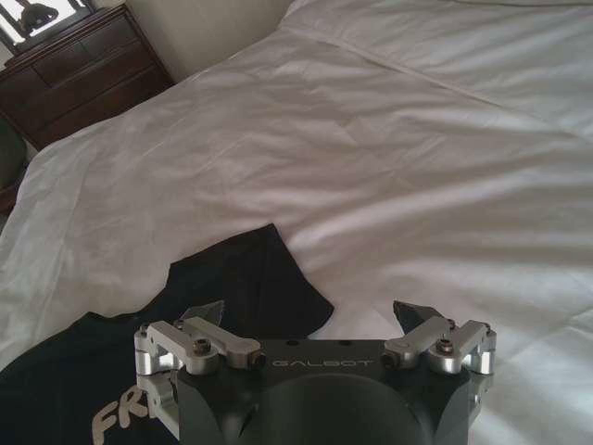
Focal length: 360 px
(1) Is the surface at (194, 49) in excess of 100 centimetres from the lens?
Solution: Yep
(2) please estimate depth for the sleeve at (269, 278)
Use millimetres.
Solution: The sleeve at (269, 278) lies at roughly 518 millimetres from the camera.
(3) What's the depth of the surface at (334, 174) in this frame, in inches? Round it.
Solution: In this image, the depth of the surface at (334, 174) is roughly 25 inches.
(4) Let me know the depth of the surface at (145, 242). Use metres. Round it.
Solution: From where the picture was taken, the surface at (145, 242) is about 0.70 metres away.
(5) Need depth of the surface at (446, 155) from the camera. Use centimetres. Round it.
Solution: The surface at (446, 155) has a depth from the camera of 55 centimetres.
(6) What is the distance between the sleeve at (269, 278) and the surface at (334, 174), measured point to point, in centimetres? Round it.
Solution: The 3D distance between the sleeve at (269, 278) and the surface at (334, 174) comes to 22 centimetres.
